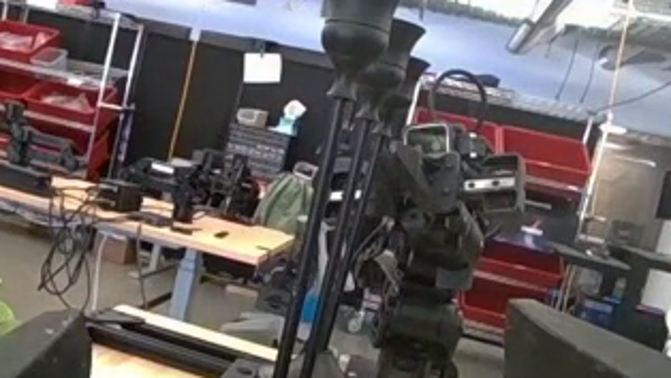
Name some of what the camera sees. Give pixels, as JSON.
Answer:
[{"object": "holders", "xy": [304, 300]}]

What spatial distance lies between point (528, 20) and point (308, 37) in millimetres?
1468

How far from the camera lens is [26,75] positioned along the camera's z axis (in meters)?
4.712

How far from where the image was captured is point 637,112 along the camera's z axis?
476.6 cm

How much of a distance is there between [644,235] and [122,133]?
3.418 metres

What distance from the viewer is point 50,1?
4768 mm

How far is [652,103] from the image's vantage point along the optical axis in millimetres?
4761

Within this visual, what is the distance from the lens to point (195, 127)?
487.2 cm

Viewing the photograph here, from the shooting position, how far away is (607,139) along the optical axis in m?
4.747

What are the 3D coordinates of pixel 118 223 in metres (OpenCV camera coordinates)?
(-0.682, 0.107, 2.098)

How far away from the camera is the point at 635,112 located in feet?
15.644

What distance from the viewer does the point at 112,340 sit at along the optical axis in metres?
0.788

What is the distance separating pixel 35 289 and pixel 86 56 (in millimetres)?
2022

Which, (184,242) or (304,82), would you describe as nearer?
(184,242)

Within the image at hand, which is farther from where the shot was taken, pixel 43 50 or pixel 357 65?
pixel 43 50

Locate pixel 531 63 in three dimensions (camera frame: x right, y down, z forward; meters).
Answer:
(1.292, -0.847, 4.926)

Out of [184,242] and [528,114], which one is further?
[528,114]

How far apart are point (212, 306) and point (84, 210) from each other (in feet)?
5.999
